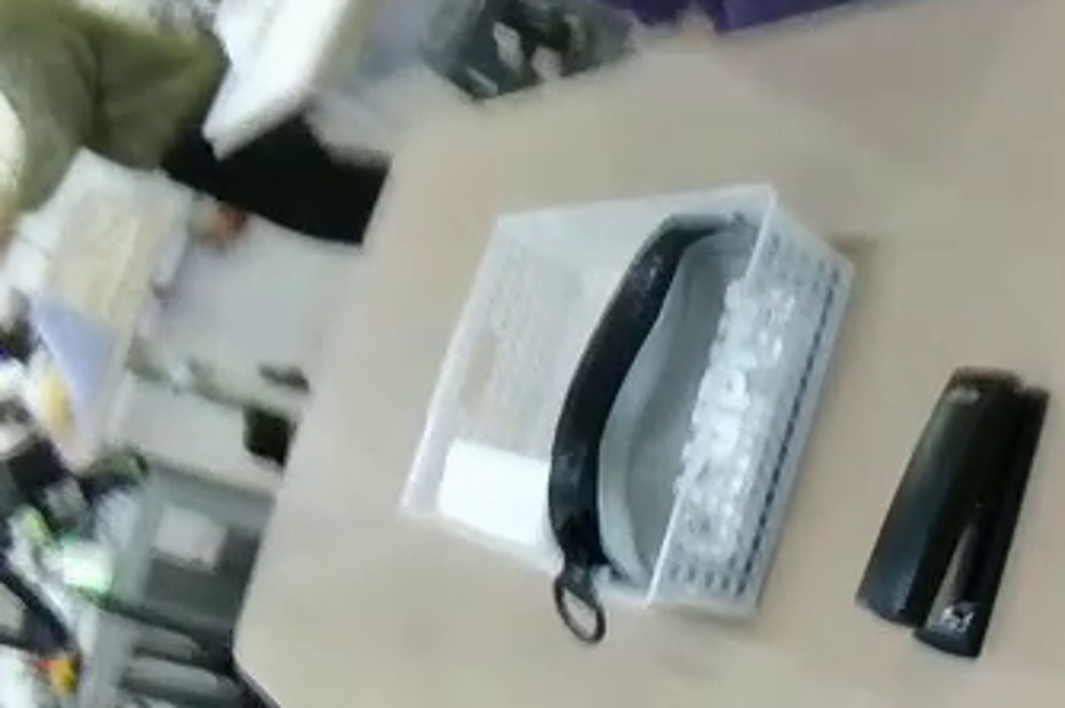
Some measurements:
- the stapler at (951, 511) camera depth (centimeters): 45
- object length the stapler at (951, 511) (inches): 4
